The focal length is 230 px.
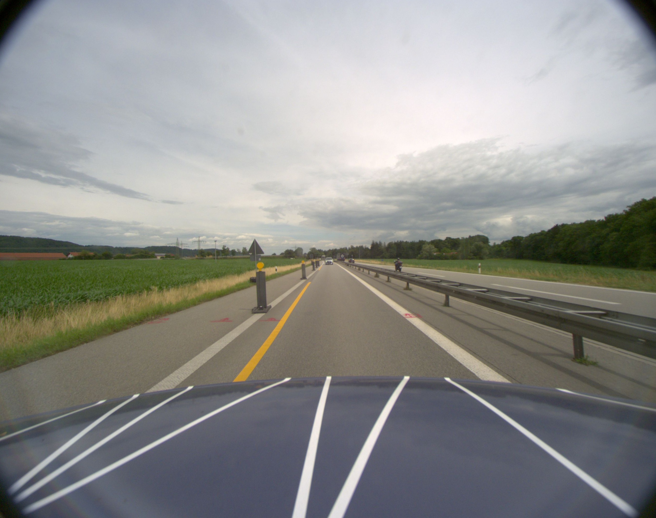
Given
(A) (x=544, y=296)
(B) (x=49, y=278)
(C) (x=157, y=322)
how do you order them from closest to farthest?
1. (C) (x=157, y=322)
2. (A) (x=544, y=296)
3. (B) (x=49, y=278)

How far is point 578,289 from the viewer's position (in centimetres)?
1177

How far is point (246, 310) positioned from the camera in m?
7.66

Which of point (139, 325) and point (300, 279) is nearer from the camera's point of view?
point (139, 325)

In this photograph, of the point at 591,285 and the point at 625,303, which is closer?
the point at 625,303

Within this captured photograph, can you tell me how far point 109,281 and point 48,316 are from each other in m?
21.3

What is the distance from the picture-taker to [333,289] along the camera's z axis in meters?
12.1

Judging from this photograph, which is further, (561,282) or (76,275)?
(76,275)

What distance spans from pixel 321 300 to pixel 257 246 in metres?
8.33

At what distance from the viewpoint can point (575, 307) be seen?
7.97 metres

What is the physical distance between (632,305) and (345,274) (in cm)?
1745

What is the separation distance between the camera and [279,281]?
17699 mm

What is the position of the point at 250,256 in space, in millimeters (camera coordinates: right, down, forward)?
(-5296, -377, 15558)

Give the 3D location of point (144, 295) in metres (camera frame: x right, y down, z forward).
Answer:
(-14.23, 2.63, 17.73)

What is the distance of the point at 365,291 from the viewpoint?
37.1 feet

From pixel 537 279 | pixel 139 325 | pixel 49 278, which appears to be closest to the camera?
pixel 139 325

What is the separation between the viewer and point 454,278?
19130 millimetres

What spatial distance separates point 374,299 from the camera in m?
9.04

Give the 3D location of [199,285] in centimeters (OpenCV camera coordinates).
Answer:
(-1444, 262, 2562)

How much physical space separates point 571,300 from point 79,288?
3736cm

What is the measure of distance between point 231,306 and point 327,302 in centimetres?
355

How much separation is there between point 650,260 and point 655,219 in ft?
55.0

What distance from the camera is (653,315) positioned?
6.67 metres
